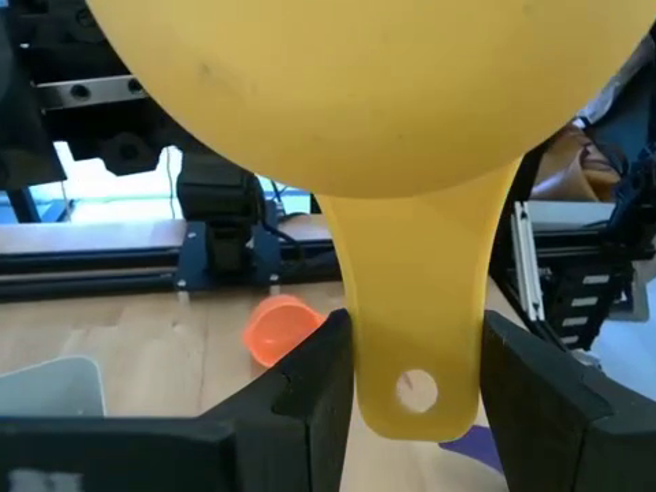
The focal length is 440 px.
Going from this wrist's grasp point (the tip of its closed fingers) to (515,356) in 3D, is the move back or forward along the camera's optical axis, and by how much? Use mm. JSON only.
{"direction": "back", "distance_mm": 30}

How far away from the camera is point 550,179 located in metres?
1.185

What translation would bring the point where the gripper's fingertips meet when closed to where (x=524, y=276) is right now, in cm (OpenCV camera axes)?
(23.5, 2.0, 44.7)

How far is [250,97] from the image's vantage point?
0.064 m

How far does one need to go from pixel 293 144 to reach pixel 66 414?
409 millimetres

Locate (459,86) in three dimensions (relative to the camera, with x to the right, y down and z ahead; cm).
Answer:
(1.8, -2.2, 5.9)

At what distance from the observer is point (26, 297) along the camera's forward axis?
538 millimetres

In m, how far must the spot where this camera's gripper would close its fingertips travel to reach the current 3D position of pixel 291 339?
0.377

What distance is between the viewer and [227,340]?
19.56 inches

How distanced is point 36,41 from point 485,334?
20.9 cm

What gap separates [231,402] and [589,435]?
0.049 meters

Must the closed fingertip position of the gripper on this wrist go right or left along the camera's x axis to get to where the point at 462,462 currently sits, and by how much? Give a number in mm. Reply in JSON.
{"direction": "right", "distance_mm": 97}

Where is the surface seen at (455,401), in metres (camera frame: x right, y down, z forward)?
(0.029, 0.035, 0.097)

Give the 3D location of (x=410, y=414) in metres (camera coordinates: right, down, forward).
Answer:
(0.019, 0.039, 0.100)

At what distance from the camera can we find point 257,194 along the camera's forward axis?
521mm

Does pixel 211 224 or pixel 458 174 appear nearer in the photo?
pixel 458 174

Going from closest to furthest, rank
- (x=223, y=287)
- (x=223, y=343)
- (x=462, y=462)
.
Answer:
(x=462, y=462) < (x=223, y=343) < (x=223, y=287)

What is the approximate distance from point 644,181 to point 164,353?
2.149 ft

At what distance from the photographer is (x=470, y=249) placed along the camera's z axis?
8.7cm

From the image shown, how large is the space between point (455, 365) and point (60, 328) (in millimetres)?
522

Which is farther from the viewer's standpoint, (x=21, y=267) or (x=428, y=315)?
(x=21, y=267)

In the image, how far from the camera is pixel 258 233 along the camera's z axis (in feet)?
2.051

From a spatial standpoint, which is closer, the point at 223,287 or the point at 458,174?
the point at 458,174

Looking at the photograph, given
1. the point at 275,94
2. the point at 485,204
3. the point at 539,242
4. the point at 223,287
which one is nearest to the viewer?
the point at 275,94

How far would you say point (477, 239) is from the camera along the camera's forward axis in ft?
0.282

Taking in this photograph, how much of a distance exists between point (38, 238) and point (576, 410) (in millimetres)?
708

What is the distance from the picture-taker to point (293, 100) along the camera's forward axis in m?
0.063
